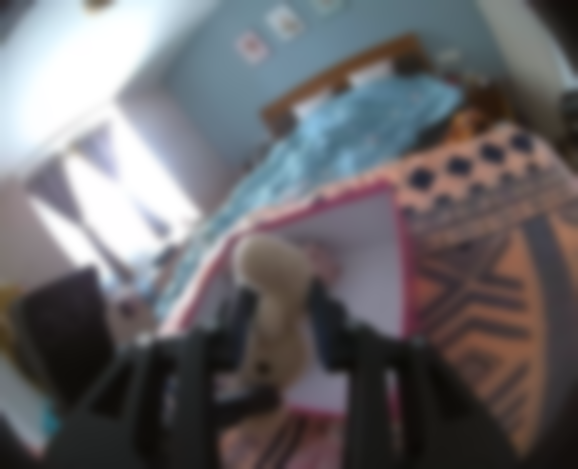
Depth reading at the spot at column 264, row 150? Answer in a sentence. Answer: It's roughly 2443 mm from the lens.
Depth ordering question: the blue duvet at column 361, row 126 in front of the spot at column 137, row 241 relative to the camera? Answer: yes
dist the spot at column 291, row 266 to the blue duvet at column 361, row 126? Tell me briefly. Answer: 1253 mm or so.
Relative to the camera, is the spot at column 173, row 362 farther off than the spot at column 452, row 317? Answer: no
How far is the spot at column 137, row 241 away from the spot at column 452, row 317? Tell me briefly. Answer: Roughly 2671 mm.
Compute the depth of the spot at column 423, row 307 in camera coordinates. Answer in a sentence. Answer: It's about 199 mm away.
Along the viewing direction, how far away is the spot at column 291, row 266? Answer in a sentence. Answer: It's roughly 105 mm from the lens.
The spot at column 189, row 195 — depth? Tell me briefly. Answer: Approximately 2419 mm.
